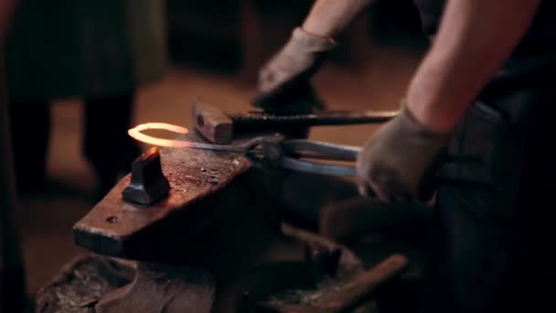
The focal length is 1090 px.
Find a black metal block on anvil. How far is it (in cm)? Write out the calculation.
Pixel: (146, 179)
Edges: (141, 203), (155, 147)
Size in pixels = √((155 - 141)² + (203 - 147)²) = 58 px
Physical size ≈ 8.3 cm
Distance = focal length × physical size / size in pixels = 1090 × 8.3 / 58 = 156.0 cm
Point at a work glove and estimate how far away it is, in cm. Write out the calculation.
Pixel: (400, 160)
Edges: (368, 195), (428, 129)
Size in pixels = √((428 - 368)² + (195 - 129)²) = 89 px
Physical size ≈ 12.5 cm
Distance = focal length × physical size / size in pixels = 1090 × 12.5 / 89 = 153.1 cm
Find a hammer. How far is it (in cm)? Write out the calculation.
Pixel: (262, 120)
Edges: (193, 122), (396, 113)
Size in pixels = √((396 - 193)² + (122 - 113)²) = 203 px
Physical size ≈ 33.7 cm
Distance = focal length × physical size / size in pixels = 1090 × 33.7 / 203 = 181.0 cm
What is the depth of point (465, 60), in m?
1.473
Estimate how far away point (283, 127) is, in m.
1.828
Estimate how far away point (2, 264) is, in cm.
229.8
